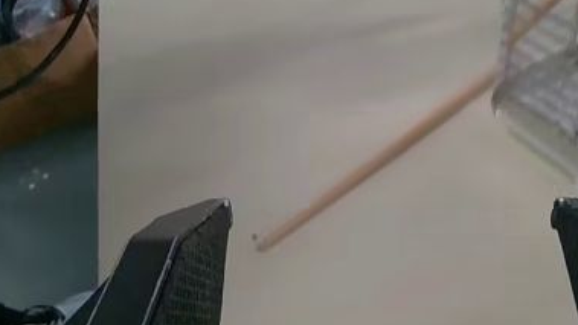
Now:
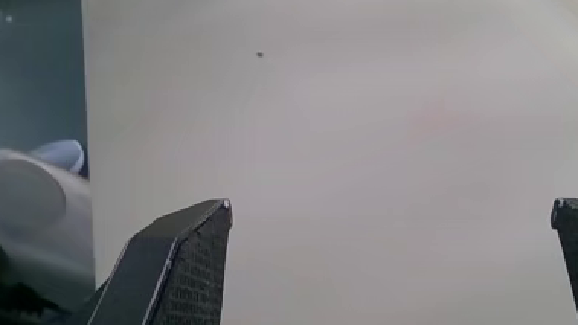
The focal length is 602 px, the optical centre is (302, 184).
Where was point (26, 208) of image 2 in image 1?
out of view
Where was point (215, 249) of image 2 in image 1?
on the gripper
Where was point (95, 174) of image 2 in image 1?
out of view
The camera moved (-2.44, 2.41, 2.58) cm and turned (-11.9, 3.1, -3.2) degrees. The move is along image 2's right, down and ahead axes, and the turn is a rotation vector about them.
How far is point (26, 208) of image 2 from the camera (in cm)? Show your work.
Same point in image 1: out of view, so can't triangulate
Depth ≈ 40.3 cm
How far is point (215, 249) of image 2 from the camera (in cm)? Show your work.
Same point in image 1: it moves with the camera, so can't triangulate
Depth ≈ 9.1 cm
